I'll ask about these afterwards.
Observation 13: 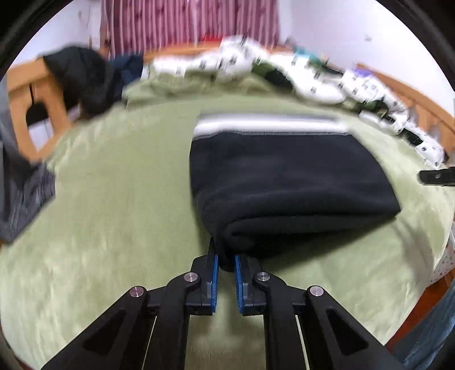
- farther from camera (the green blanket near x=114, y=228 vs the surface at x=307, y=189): the green blanket near x=114, y=228
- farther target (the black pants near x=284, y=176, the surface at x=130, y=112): the surface at x=130, y=112
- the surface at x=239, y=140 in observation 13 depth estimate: 27.3 centimeters
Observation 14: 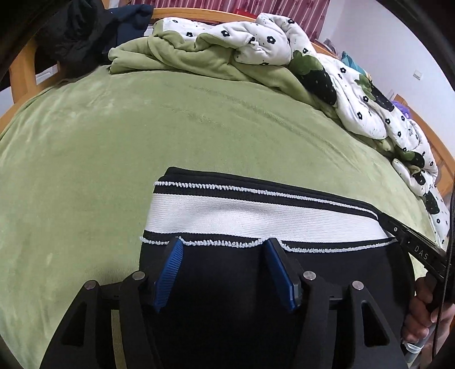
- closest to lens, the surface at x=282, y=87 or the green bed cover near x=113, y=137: the green bed cover near x=113, y=137
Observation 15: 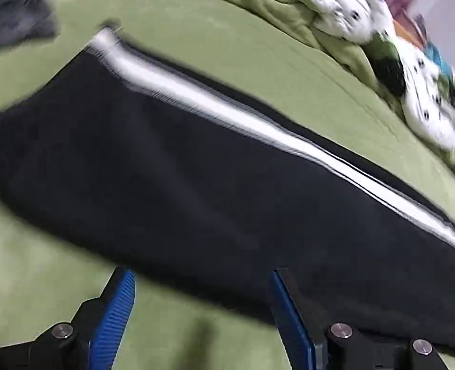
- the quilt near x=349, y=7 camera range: 65.9 centimeters
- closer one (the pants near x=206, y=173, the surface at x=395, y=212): the pants near x=206, y=173
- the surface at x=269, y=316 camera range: 15.5 centimeters
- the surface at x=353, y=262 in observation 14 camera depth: 12.0 centimeters
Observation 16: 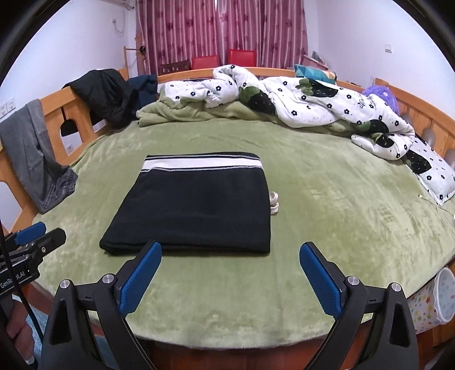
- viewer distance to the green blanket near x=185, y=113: 79.7 centimeters
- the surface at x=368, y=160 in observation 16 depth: 53.3 centimeters
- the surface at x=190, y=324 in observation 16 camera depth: 19.9 centimeters
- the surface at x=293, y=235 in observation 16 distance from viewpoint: 31.6 centimeters
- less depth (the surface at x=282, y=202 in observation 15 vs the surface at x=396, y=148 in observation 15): the surface at x=282, y=202 in observation 15
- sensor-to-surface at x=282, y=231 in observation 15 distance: 20.6 centimeters
